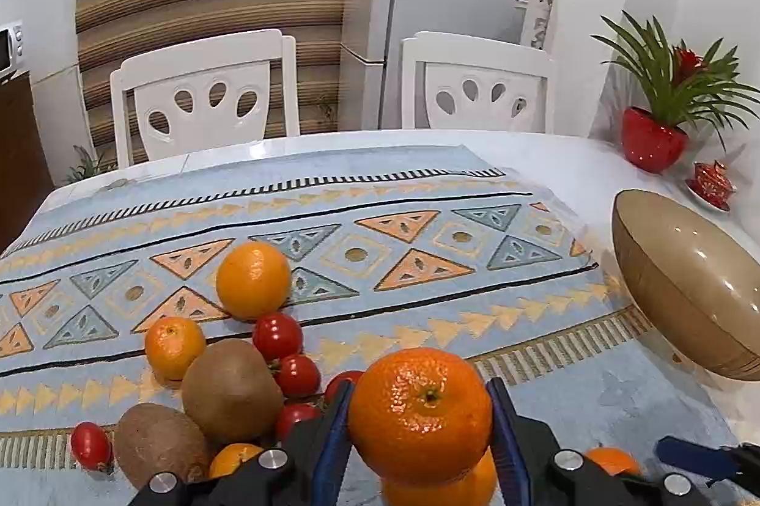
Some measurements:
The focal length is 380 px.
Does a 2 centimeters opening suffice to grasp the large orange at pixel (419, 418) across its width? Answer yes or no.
no
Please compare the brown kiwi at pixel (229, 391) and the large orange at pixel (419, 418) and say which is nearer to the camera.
the large orange
